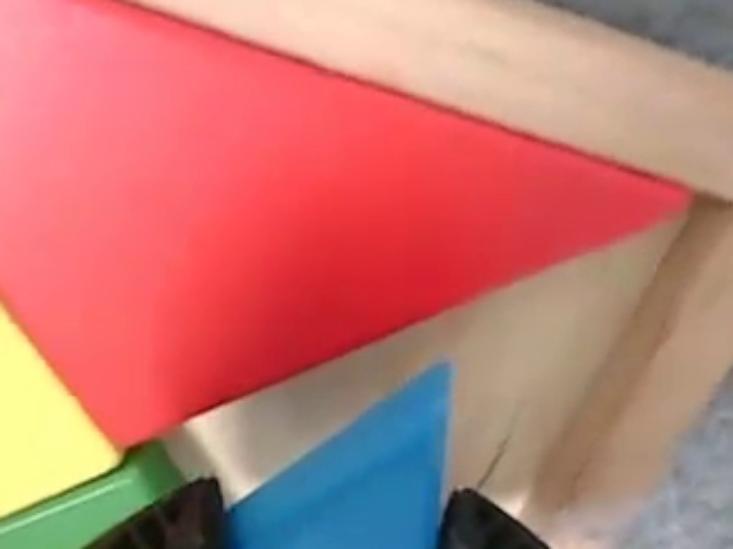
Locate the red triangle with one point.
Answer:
(187, 226)

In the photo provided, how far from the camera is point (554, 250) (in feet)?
0.347

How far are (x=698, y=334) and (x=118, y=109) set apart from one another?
6.5 cm

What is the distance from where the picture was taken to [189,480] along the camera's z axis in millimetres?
118

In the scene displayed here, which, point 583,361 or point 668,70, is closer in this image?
point 668,70

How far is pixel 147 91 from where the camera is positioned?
0.096 m

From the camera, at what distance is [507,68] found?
0.098 metres

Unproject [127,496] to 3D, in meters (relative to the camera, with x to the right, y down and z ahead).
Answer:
(-0.028, 0.026, 0.117)

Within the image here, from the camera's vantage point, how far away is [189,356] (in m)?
0.110

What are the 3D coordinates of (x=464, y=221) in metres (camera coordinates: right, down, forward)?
(0.010, -0.005, 0.104)

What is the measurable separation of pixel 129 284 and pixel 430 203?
0.106 ft

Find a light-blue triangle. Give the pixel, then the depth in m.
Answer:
[354,520], 0.106 m

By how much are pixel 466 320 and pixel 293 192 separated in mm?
27

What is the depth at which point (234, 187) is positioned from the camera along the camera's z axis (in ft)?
0.332

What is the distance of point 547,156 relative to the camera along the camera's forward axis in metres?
0.101

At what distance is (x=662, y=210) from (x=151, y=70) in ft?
0.169

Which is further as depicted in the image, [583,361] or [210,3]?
[583,361]

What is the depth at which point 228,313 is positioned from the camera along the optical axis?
10.8cm
